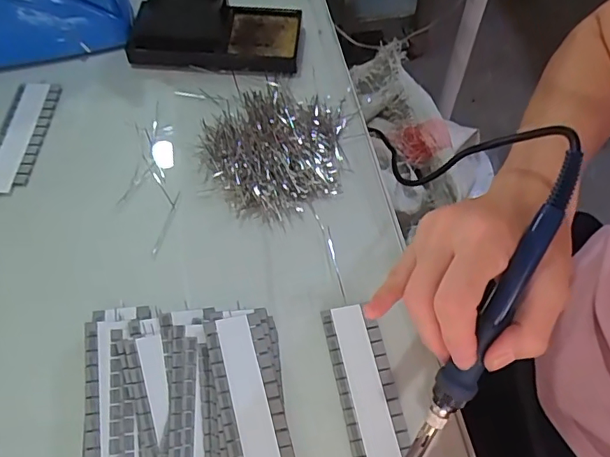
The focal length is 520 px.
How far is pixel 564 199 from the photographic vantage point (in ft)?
0.85

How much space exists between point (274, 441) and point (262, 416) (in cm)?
1.8

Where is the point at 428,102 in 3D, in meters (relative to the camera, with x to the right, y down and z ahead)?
(0.234, -0.234, 1.013)

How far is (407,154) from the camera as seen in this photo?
3.158 ft

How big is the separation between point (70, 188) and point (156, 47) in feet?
0.55

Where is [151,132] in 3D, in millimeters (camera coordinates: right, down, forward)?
(-133, -82, 474)

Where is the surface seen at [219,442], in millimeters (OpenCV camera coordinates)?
(-53, 132, 312)

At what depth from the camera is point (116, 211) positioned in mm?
433

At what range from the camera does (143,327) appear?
1.173 ft

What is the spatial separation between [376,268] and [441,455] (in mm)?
145

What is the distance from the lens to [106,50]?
0.54m

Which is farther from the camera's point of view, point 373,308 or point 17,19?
point 17,19

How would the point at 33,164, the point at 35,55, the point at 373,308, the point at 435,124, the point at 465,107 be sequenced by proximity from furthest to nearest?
the point at 465,107
the point at 435,124
the point at 35,55
the point at 33,164
the point at 373,308

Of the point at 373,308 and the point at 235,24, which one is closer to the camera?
the point at 373,308

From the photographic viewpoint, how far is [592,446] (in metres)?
0.37

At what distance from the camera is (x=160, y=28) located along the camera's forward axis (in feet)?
1.71

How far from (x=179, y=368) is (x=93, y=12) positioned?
0.35 m

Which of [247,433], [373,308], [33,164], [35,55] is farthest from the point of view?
[35,55]

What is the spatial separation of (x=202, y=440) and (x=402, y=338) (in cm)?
15.0

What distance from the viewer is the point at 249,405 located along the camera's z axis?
0.33m

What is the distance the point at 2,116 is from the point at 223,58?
0.20 m

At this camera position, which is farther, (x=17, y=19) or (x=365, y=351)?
(x=17, y=19)

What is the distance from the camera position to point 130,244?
1.375 ft
